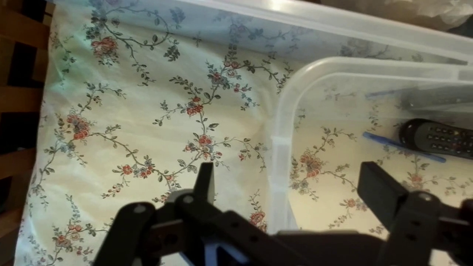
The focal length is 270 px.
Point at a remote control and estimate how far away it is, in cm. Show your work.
Location: (440, 137)
Edges: (434, 153), (439, 122)
Size in pixels = √((439 - 434)² + (153 - 122)²) = 31 px
Physical size ≈ 4.6 cm
Depth = focal length × physical size / size in pixels = 270 × 4.6 / 31 = 40.1 cm
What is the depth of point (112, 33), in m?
0.381
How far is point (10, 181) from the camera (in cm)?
42.0
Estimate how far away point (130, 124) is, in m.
0.399
